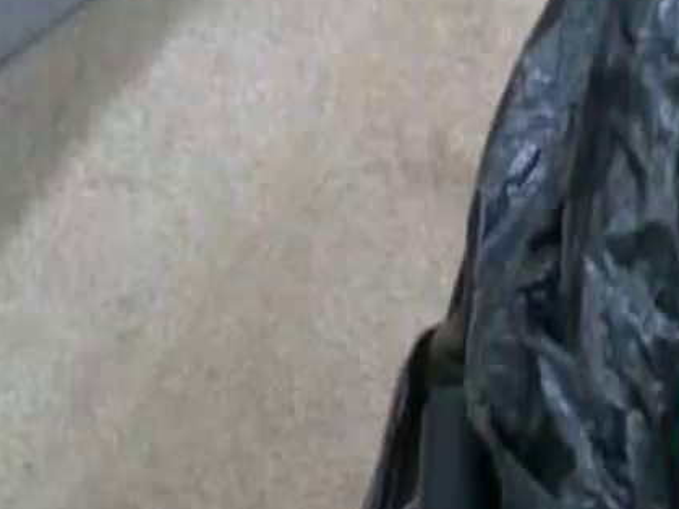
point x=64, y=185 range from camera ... 55 centimeters
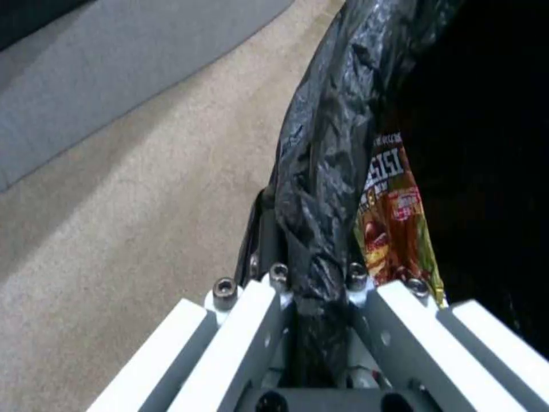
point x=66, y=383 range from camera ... 37 centimeters
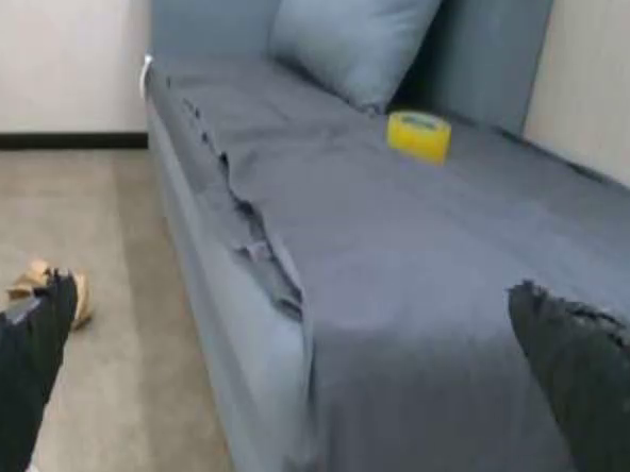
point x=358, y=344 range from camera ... 51 centimeters
